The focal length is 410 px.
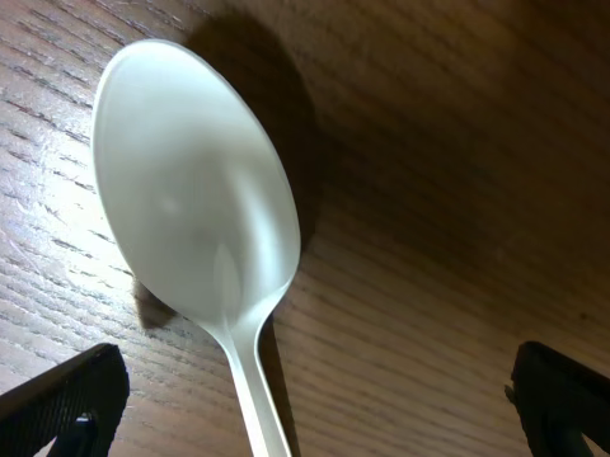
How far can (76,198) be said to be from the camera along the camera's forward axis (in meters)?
0.092

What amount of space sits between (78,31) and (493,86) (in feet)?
0.267

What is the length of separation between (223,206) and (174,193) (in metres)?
0.010

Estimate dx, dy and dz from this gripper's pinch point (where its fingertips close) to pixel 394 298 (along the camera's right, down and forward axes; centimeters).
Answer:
(2.2, -1.7, 1.0)

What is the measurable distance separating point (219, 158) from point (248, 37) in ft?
0.078

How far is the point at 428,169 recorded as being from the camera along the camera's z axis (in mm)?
90

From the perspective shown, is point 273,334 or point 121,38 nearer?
point 121,38

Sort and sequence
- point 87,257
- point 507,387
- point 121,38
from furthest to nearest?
point 507,387, point 87,257, point 121,38

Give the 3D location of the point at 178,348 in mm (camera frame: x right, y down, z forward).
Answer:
(-34, 32, 110)

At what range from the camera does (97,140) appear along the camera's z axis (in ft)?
0.267

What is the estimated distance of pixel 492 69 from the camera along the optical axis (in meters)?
0.081

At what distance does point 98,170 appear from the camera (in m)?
0.084

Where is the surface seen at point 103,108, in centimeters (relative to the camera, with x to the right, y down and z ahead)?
(-3.9, -2.3, 7.9)

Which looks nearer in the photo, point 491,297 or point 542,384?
point 542,384

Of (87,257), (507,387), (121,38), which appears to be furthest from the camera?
(507,387)

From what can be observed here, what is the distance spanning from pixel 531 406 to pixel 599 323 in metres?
0.040

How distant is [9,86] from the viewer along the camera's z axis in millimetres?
81

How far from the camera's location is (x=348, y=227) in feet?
0.315

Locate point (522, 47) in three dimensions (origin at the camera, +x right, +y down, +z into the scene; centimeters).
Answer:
(4.3, -3.6, 7.9)

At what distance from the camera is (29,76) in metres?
0.080

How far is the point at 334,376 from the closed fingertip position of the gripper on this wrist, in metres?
0.023

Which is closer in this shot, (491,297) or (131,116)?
(131,116)

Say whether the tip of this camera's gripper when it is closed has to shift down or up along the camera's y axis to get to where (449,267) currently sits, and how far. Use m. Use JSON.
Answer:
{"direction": "up", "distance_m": 0.025}

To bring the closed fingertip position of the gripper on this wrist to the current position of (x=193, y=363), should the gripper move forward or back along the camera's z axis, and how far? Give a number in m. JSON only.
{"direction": "forward", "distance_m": 0.018}

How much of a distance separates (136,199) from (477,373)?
102 mm

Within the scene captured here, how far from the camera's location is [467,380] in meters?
0.118
